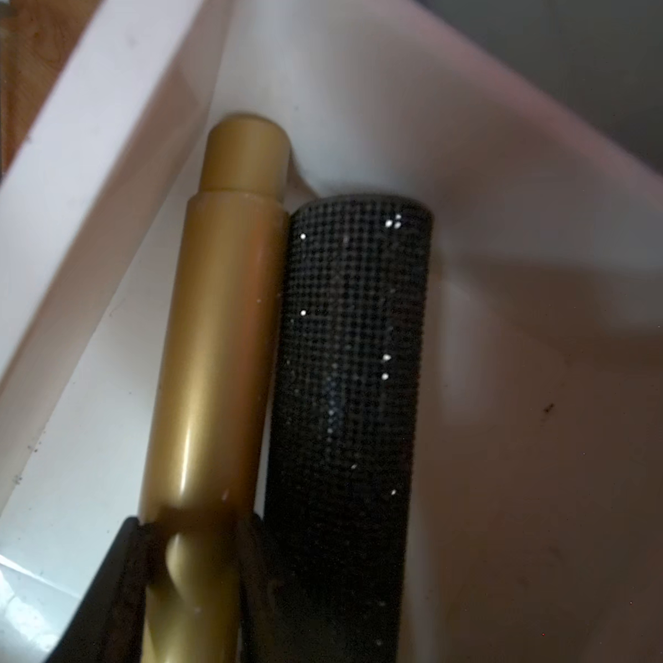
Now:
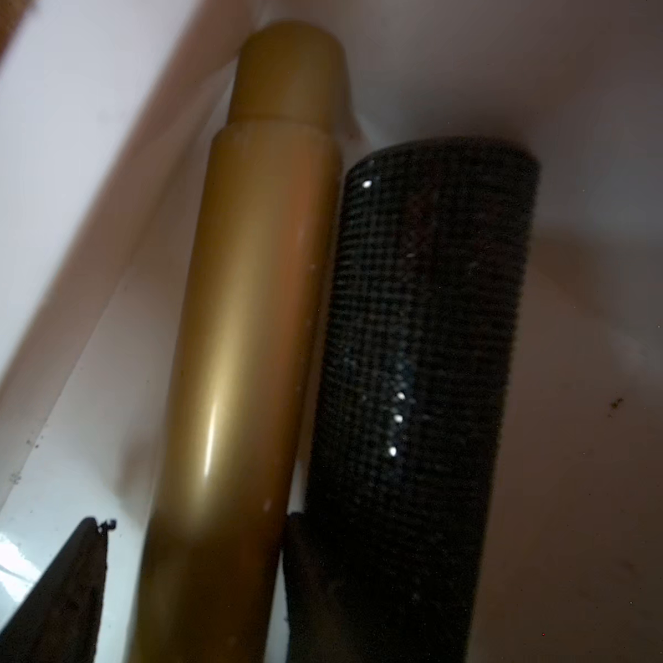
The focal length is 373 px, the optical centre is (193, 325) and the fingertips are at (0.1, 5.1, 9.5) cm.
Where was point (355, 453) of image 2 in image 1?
[295, 447]
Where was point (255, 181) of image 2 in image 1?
[217, 238]
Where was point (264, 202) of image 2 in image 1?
[224, 253]
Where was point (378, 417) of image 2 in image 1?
[310, 416]
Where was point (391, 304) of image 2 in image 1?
[318, 324]
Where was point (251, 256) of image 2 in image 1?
[217, 294]
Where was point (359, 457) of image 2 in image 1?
[298, 450]
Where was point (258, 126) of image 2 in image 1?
[219, 195]
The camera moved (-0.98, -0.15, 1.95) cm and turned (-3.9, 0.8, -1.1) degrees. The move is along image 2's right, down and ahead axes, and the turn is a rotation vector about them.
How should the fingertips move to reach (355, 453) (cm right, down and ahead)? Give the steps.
Same point in image 1: (295, 447)
Lens distortion: small
Corrected for the turn = (295, 447) rotated by (3.9, -0.8, 1.1) degrees = (285, 421)
Disparity in x = 285 - 355 = -70 px
Pixels from centre = 285 - 193 = 92 px
Depth = (focal length × move right - pixels from centre × move ahead) / disparity = (373 × (-0.98) - 92 × 1.95) / (-70) = (-365.54 - 179.4) / (-70) = -544.94 / (-70) = 7.8 cm
Right of the camera ≈ 3.4 cm
Down from the camera ≈ 2.5 cm
Offset = (right, down, depth) - fingertips = (3.4, 2.5, 7.8) - (0.1, 5.1, 9.5) = (3.3, -2.6, -1.7) cm
Would the fingertips close on that exact spot? no
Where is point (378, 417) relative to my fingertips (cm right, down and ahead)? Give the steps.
Same point in image 1: (310, 416)
Lens distortion: small
Corrected for the turn = (310, 416) rotated by (3.9, -0.8, 1.1) degrees = (301, 391)
Disparity in x = 301 - 378 = -77 px
Pixels from centre = 301 - 193 = 108 px
Depth = (focal length × move right - pixels from centre × move ahead) / disparity = (373 × (-0.98) - 108 × 1.95) / (-77) = (-365.54 - 210.6) / (-77) = -576.14 / (-77) = 7.5 cm
Right of the camera = (x - centre x) × depth / focal length = (378 - 193) × 7.5 / 373 = 3.7 cm
Down from the camera = (y - centre y) × depth / focal length = (417 - 325) × 7.5 / 373 = 1.8 cm
Offset = (right, down, depth) - fingertips = (3.7, 1.8, 7.5) - (0.1, 5.1, 9.5) = (3.6, -3.3, -2.0) cm
Would the fingertips close on that exact spot? no
